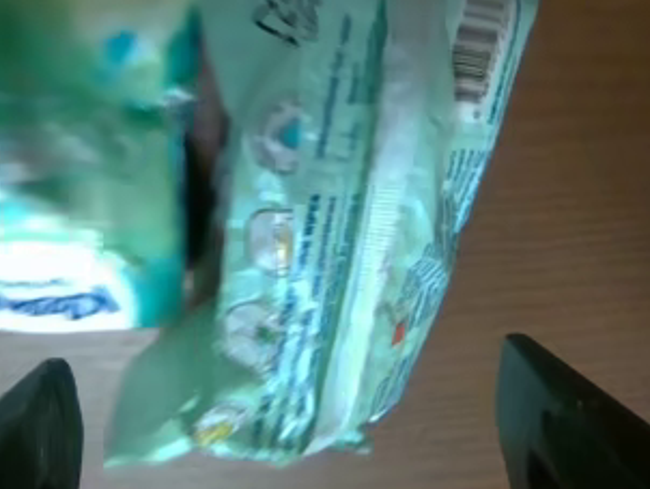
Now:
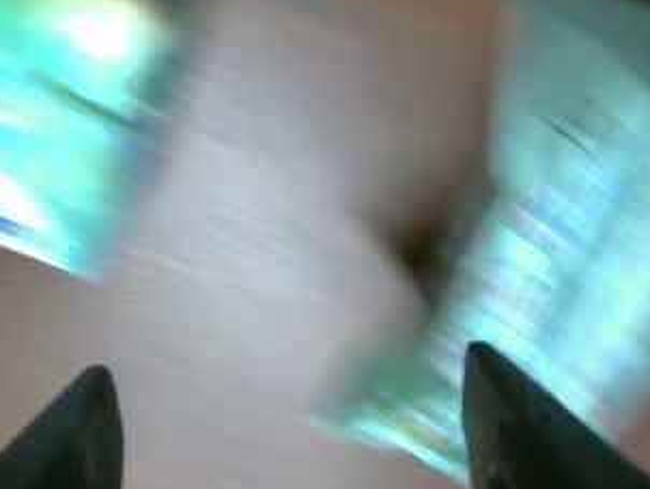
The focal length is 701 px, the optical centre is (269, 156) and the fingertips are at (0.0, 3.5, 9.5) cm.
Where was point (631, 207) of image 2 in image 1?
[392, 111]
